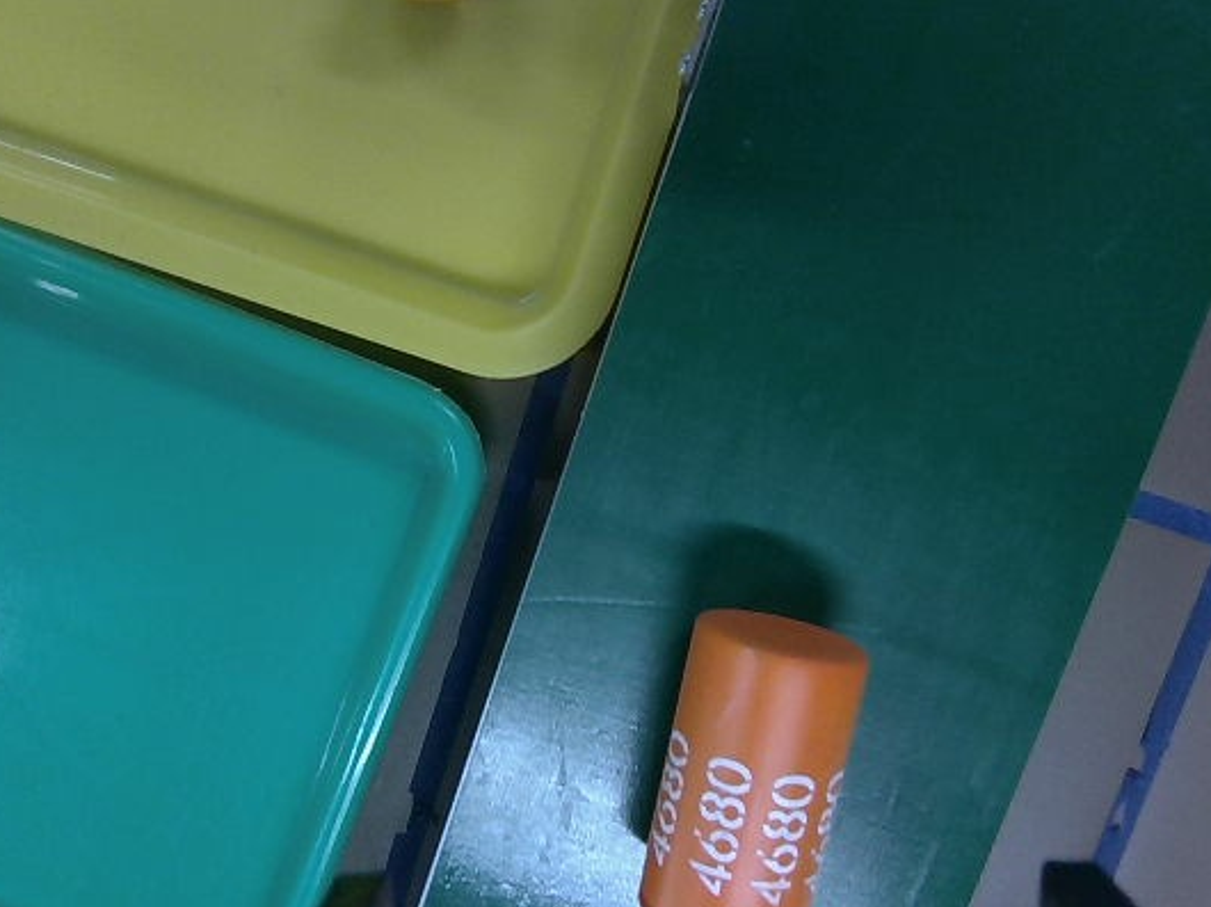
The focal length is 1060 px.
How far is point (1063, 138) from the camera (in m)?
0.28
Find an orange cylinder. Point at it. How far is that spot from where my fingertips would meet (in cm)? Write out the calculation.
Where the fingertips would meet: at (709, 895), depth: about 16.0 cm
Orange cylinder: at (771, 681), depth: about 25.7 cm
Ahead = object depth - fingertip depth = 25.7 - 16.0 = 9.7 cm
Right of the fingertips: about 2.2 cm
Down from the fingertips: about -1.7 cm
Straight-line distance = sqrt(ahead^2 + right^2 + down^2) = sqrt(9.7^2 + 2.2^2 + (-1.7)^2) = 10.1 cm
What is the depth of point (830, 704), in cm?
26.1
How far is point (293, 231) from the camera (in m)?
0.34
